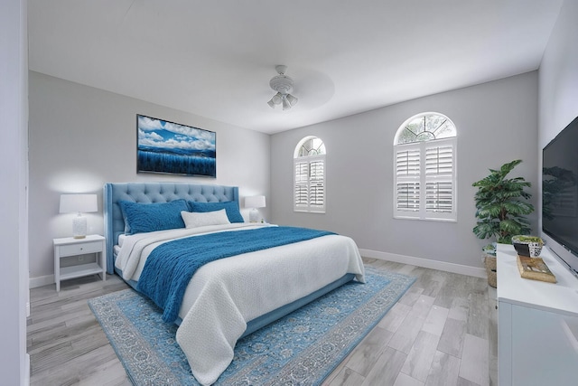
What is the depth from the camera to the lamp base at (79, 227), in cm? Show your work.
Opposite edges: (79, 213), (79, 238)
True size across the line of sight ≈ 30.3 cm
Apparent size = 238 − 213 = 25 px
Focal length ≈ 240 px
Depth = focal length × true size / apparent size = 240 × 30.3 / 25 = 290.9 cm
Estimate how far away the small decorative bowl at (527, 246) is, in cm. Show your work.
Opposite edges: (511, 240), (543, 245)
True size across the line of sight ≈ 22.3 cm
Apparent size = √((543 − 511)² + (245 − 240)²) = 32 px
Depth = focal length × true size / apparent size = 240 × 22.3 / 32 = 167.2 cm
